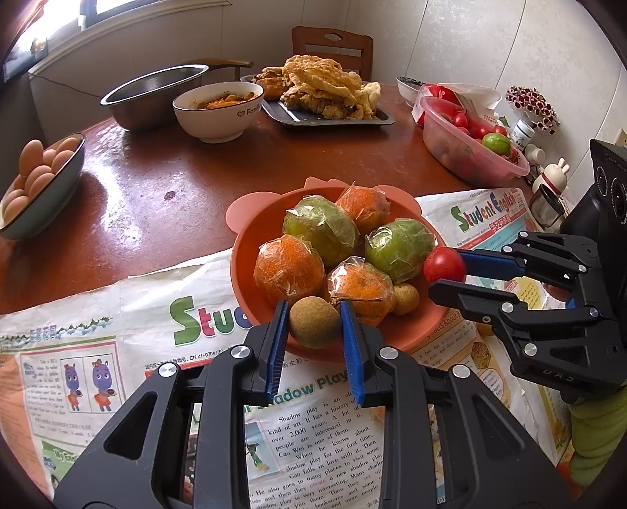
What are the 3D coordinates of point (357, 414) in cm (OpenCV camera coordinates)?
(2.7, 9.8, 11.8)

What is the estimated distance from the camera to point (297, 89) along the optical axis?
29.0cm

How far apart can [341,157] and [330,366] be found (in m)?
0.23

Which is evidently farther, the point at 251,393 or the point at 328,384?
the point at 328,384

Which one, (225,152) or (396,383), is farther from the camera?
(225,152)

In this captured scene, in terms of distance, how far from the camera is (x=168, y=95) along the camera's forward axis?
230 millimetres

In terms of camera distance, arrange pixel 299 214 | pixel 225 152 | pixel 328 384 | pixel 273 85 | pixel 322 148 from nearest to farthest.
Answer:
1. pixel 328 384
2. pixel 299 214
3. pixel 225 152
4. pixel 322 148
5. pixel 273 85

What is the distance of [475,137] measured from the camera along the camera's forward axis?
1.078 ft

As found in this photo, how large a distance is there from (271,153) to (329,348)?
0.22 m

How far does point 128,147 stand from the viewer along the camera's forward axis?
0.807 ft

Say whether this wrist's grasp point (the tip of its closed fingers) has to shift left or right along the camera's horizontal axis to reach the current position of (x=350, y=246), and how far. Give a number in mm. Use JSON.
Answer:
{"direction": "right", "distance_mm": 23}

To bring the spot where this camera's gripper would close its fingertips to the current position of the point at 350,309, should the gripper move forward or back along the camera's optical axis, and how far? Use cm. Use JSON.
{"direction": "back", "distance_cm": 2.0}

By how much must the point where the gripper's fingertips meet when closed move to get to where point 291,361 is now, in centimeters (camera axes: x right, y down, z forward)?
(-1.3, 3.1, 0.2)

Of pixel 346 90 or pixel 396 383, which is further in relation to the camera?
pixel 346 90

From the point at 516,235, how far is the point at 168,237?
40.7cm

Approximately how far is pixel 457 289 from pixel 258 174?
20.4cm

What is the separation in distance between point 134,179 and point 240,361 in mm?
253

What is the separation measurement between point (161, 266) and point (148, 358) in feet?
0.23

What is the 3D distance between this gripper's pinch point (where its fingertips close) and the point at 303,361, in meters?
0.03

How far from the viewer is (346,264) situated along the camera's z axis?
0.469 feet

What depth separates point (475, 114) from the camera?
33.4 cm

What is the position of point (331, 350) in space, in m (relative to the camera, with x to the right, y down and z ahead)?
(0.010, 0.054, 0.124)

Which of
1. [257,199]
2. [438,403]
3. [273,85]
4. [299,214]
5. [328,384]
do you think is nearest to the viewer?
[438,403]

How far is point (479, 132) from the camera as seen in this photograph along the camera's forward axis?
32.5 centimetres

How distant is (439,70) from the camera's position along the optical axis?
0.65 m

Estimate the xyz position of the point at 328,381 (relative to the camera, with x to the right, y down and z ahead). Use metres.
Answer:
(0.009, 0.078, 0.128)

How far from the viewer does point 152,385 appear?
0.06 m
